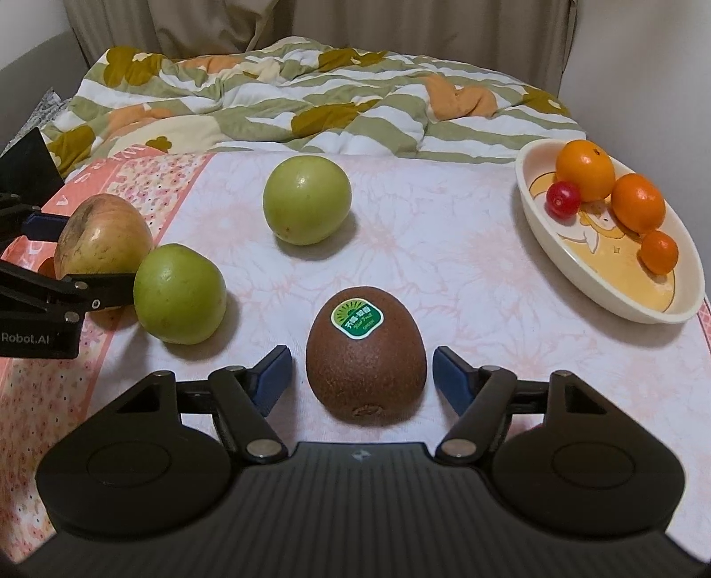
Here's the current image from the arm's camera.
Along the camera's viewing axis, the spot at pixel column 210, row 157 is 27.3 cm out.
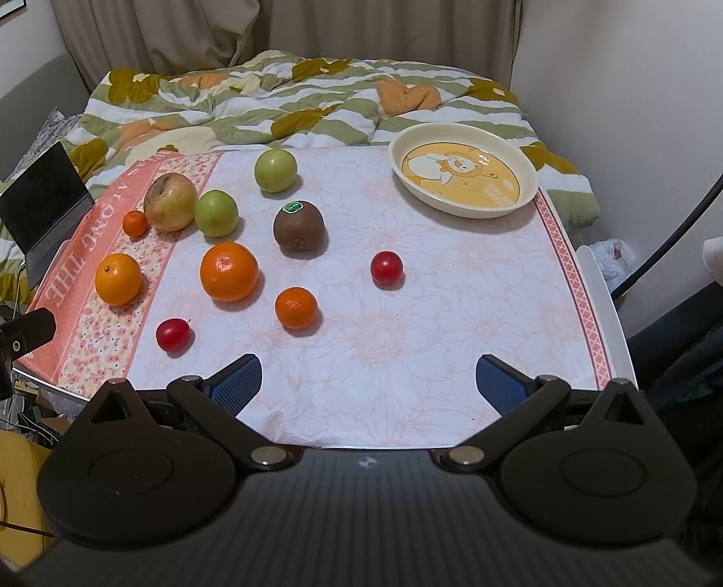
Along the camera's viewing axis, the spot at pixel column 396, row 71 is 110.2 cm out.
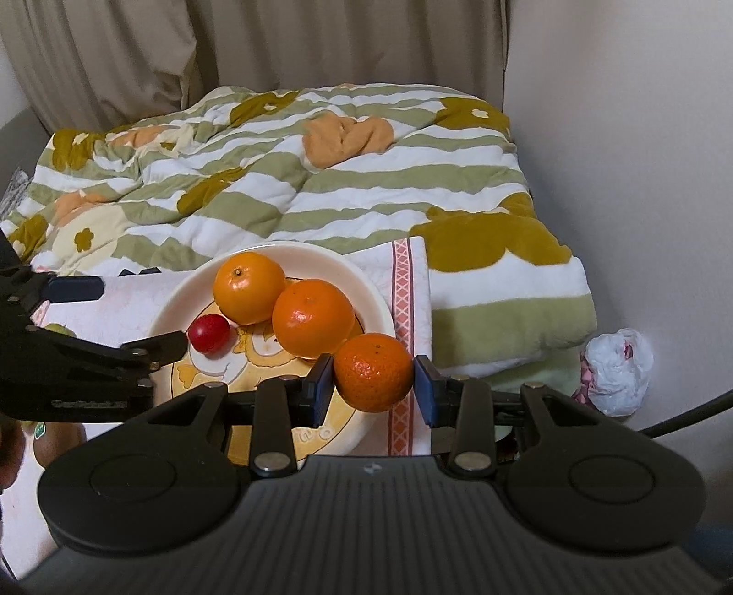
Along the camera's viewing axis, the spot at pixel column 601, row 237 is 60.4 cm out.
